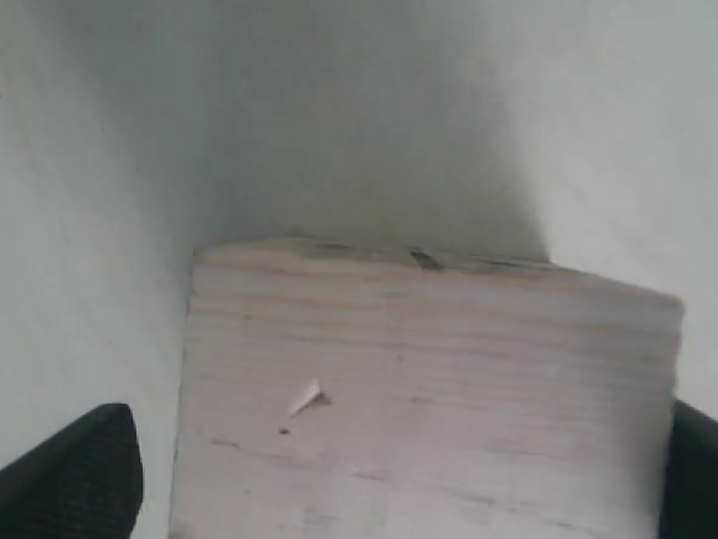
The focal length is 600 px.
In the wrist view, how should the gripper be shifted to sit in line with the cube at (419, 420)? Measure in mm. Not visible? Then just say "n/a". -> 6 millimetres right / 20 millimetres up
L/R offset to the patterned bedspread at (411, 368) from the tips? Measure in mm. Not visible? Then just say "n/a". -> n/a
